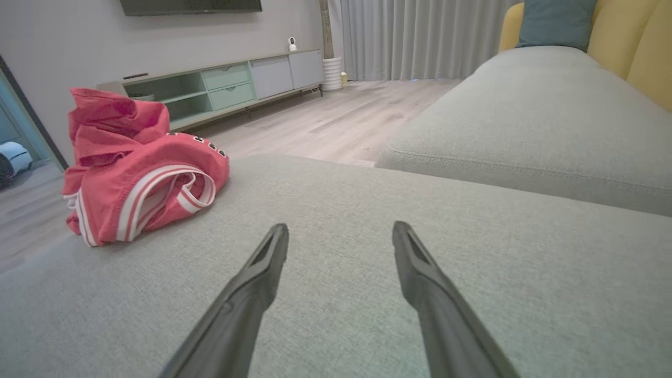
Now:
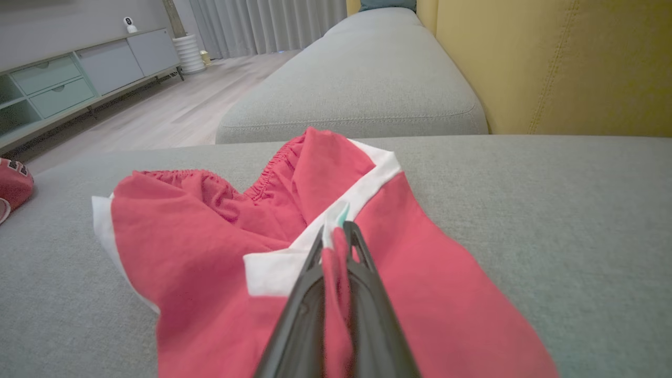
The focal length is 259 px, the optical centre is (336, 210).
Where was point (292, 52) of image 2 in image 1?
[426, 81]
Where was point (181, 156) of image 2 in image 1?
[379, 179]
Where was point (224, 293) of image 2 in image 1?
out of view
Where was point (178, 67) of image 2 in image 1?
[321, 84]
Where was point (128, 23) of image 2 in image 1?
[291, 42]
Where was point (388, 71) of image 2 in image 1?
[602, 121]
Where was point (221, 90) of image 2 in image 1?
[354, 109]
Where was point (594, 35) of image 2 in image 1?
out of view
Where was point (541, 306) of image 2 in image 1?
out of view
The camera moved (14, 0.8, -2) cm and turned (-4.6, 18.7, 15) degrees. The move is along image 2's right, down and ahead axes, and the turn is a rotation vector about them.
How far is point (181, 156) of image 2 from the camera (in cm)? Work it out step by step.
Match in image 1: (379, 179)
Lens distortion: small
Without the rotation = (379, 179) rotated by (4.6, -18.7, -15) degrees = (282, 158)
Parallax in x = 282 − 181 = 101 px
Pixels from centre = 282 − 336 = -54 px
Depth = (focal length × move right − pixels from centre × move ahead) / parallax = (259 × 14 − (-54) × (-2)) / 101 = (3626 − 108) / 101 = 3518 / 101 = 34.8 cm
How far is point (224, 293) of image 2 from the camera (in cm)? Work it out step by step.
Match in image 1: out of view, so can't triangulate
Depth by eye ≈ 13.2 cm
